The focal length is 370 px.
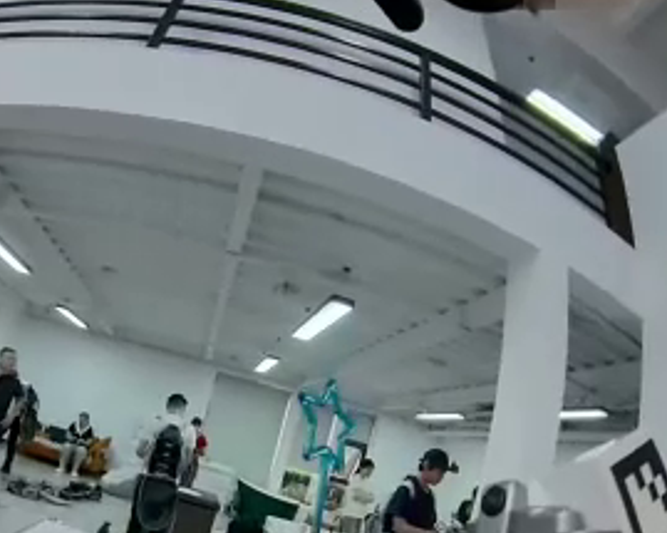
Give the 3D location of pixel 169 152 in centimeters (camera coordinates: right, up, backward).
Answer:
(-91.2, 72.9, -217.5)

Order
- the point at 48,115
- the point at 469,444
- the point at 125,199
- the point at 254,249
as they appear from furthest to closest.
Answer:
the point at 469,444 > the point at 254,249 > the point at 125,199 > the point at 48,115

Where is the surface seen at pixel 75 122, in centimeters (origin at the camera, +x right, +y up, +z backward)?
(-114.3, 79.0, -158.1)

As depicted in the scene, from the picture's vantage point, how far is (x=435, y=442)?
4863mm

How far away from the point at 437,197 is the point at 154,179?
1718 millimetres

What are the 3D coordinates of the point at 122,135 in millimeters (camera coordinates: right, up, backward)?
(-941, 699, -1678)

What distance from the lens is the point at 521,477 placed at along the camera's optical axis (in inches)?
59.30

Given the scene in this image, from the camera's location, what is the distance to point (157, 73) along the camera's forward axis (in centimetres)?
171.7

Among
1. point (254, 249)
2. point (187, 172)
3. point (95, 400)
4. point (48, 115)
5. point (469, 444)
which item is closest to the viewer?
point (48, 115)

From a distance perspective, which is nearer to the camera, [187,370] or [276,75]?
[276,75]

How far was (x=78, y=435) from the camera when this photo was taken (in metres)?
3.591

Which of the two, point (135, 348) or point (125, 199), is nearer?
point (125, 199)

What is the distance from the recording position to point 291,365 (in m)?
4.920

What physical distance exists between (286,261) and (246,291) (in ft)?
2.790

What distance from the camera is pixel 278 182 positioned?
2.337 meters

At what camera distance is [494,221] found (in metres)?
1.974

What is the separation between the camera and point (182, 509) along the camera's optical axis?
2.723m

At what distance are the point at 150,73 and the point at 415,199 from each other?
1.370m

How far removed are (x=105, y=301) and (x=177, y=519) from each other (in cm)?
292.9

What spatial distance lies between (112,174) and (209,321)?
8.062ft

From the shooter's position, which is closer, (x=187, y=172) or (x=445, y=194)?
(x=445, y=194)

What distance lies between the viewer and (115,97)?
1.587m

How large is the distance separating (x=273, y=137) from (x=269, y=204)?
84.0 cm
